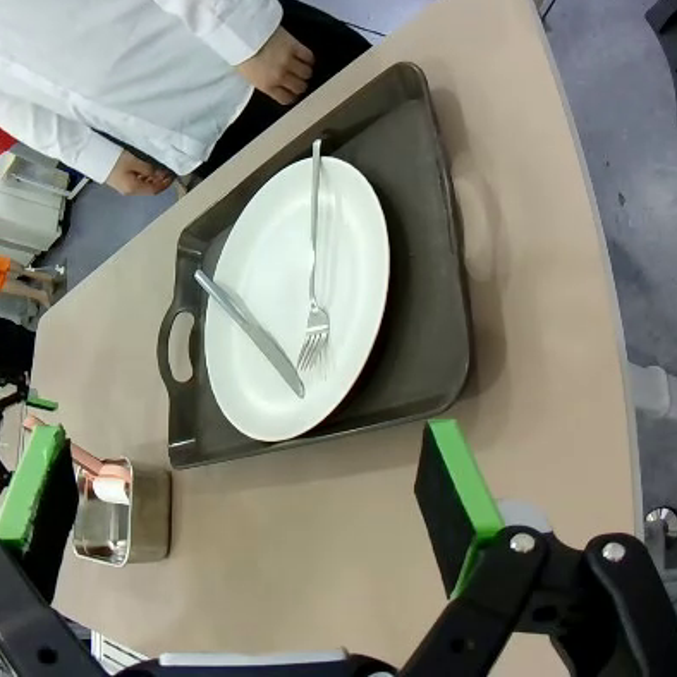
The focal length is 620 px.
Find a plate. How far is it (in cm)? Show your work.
Location: (298, 304)
Opposite edges: (255, 439), (339, 160)
Size in the image = sqrt((339 - 255)**2 + (439 - 160)**2) = 291 px
Physical size ~ 25.5 cm
Distance = focal length * physical size / size in the image = 620 * 25.5 / 291 = 54.3 cm
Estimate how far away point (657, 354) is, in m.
0.967
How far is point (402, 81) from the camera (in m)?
0.496
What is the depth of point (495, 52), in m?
0.440
